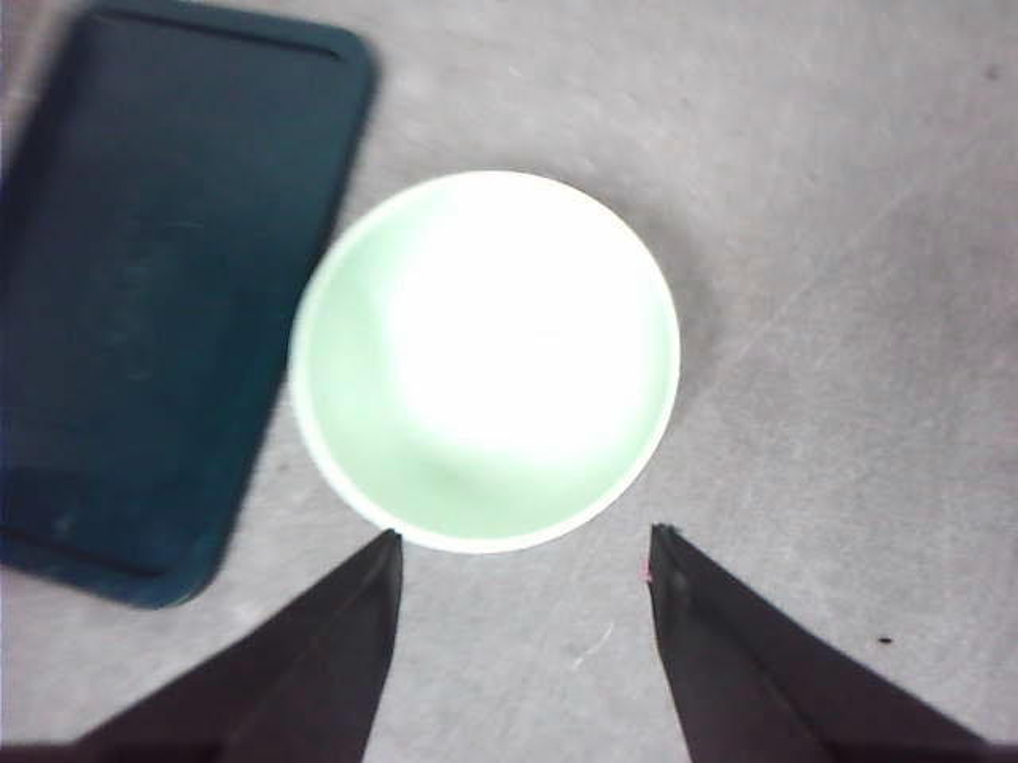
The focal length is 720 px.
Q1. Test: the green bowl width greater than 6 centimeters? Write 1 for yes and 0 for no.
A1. 1

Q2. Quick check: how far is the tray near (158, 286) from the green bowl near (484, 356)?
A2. That's roughly 14.8 centimeters.

